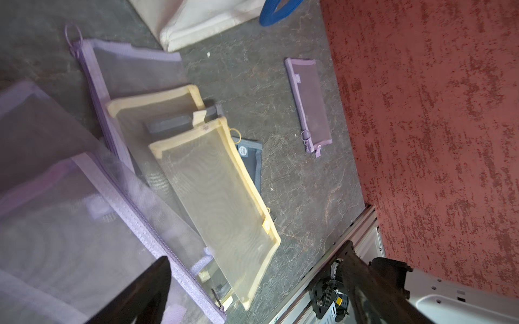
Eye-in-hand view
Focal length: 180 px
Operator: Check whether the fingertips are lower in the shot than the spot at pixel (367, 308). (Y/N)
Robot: N
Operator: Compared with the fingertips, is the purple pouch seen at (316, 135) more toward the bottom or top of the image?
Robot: top
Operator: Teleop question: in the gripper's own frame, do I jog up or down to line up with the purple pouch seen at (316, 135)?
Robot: down
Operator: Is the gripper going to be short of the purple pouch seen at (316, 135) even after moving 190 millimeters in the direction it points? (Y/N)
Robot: Y
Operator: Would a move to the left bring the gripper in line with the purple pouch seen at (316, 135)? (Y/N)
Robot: N
